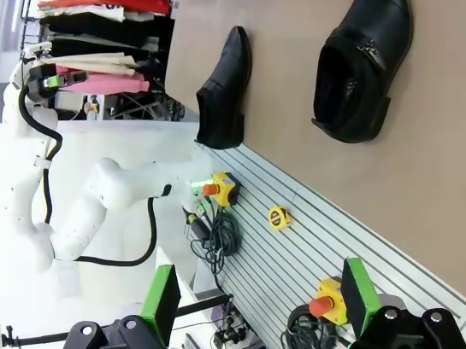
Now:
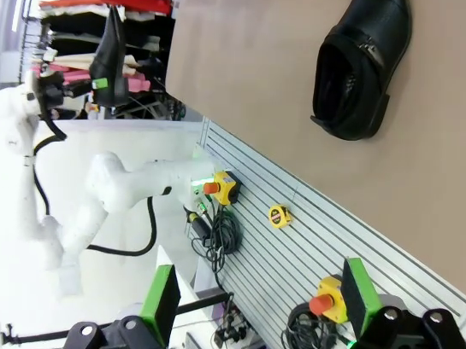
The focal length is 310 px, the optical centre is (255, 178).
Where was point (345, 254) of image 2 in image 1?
[344, 255]
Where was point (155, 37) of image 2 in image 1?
[154, 37]
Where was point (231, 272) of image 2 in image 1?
[230, 274]
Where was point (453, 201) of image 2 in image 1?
[454, 204]
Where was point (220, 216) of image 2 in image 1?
[219, 217]
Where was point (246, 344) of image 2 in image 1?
[246, 345]
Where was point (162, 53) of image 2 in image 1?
[161, 53]
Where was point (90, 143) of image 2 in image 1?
[89, 144]
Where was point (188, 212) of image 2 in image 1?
[187, 214]
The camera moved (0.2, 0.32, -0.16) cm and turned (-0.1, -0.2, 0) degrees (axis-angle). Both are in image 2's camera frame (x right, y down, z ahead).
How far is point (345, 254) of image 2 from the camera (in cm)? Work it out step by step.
In image 1: (344, 255)
Lens distortion: too large to triangulate
Estimated depth ~ 64.4 cm
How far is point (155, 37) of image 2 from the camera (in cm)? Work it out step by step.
In image 1: (154, 37)
Lens distortion: too large to triangulate
Estimated depth ~ 170.6 cm
